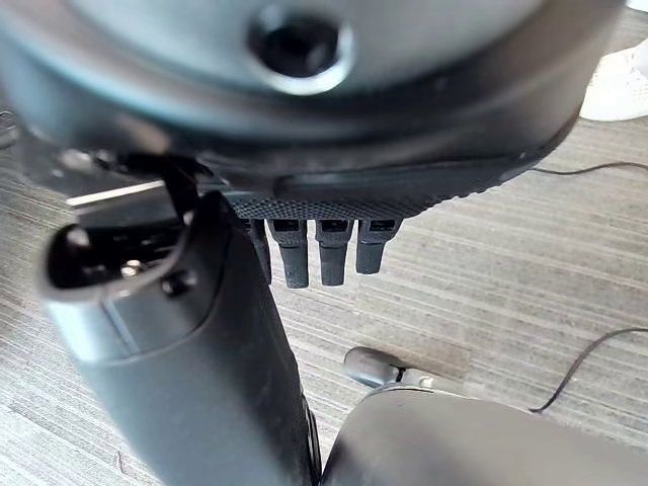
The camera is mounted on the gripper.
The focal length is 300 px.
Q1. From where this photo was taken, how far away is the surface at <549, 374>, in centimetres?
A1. 54.0 cm

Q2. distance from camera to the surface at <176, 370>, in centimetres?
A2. 4.9 cm

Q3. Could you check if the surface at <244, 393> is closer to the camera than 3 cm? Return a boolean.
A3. false

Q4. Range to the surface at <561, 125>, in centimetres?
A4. 6.4 cm

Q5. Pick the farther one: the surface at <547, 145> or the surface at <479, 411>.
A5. the surface at <479, 411>

